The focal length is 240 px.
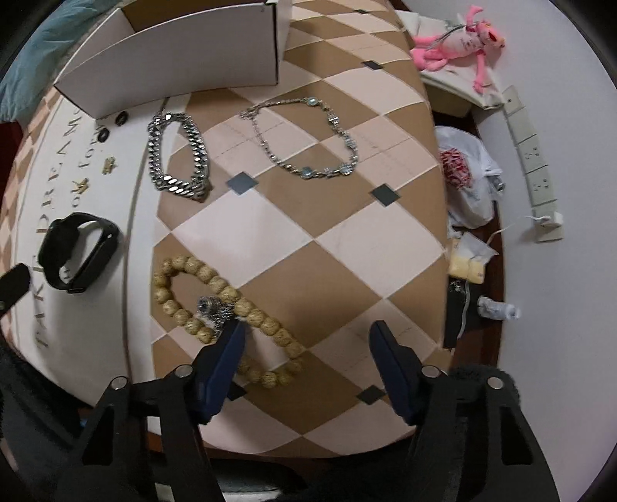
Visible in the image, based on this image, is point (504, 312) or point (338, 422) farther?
point (504, 312)

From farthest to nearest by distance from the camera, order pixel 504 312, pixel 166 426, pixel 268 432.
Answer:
1. pixel 504 312
2. pixel 268 432
3. pixel 166 426

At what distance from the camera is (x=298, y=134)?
0.430 ft

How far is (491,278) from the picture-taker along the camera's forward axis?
0.56 meters

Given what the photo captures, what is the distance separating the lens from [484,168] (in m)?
0.43

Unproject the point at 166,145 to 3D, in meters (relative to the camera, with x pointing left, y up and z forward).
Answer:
(0.095, 0.079, 0.126)

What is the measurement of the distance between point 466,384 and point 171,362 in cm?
15.2

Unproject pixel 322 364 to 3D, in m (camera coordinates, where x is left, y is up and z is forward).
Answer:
(-0.009, -0.057, 0.125)

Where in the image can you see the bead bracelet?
[255,317]

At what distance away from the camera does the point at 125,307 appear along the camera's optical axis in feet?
0.39

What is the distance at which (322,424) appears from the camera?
0.12 meters

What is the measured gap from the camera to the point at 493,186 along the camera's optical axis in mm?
445

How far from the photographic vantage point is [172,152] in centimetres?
12.6

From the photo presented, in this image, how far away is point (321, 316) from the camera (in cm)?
12.6

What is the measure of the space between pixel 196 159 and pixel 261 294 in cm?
9.1

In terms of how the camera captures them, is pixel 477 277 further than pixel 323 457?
Yes

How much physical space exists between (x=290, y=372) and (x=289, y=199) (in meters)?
0.10

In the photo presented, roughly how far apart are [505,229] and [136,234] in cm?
79.3
